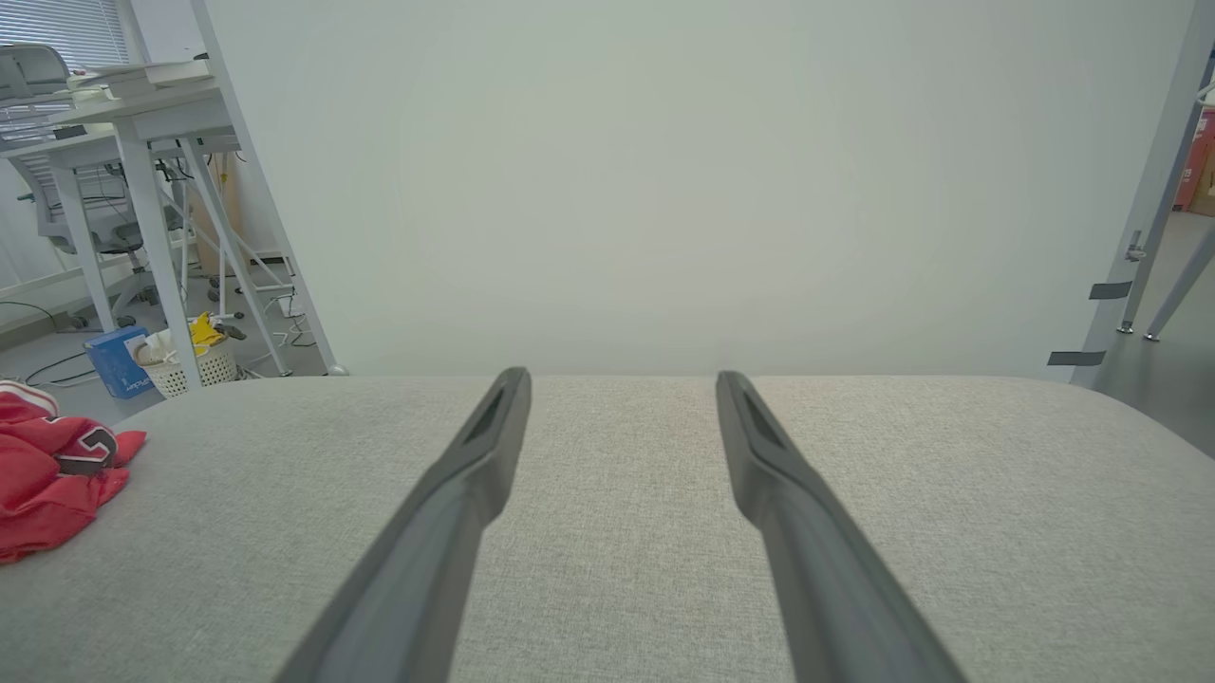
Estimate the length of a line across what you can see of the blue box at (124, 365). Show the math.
Real span ≈ 20.6 cm
Edges: (113, 332), (135, 394)
Apparent span = √((135 - 113)² + (394 - 332)²) = 66 px
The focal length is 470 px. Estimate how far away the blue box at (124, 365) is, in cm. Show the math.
Depth = focal length × real span / apparent span = 470 × 20.6 / 66 = 146.7 cm
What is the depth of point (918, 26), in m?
0.47
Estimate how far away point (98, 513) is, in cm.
35.8
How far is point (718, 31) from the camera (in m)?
0.51
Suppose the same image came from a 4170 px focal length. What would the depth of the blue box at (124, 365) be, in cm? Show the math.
Depth = focal length × real span / apparent span = 4170 × 20.6 / 66 = 1301.5 cm
